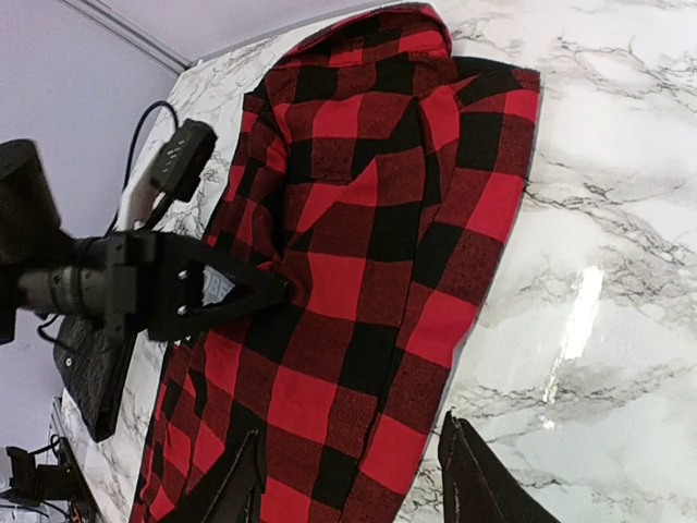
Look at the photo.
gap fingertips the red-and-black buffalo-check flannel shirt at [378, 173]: 18.6 centimeters
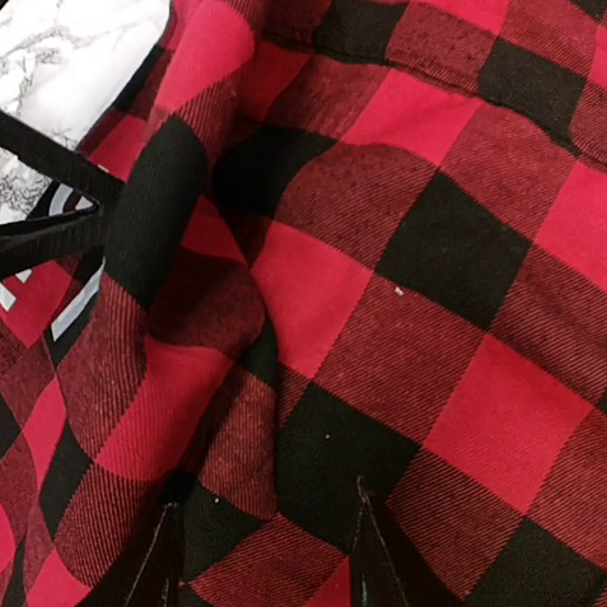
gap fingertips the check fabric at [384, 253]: 8.5 centimeters
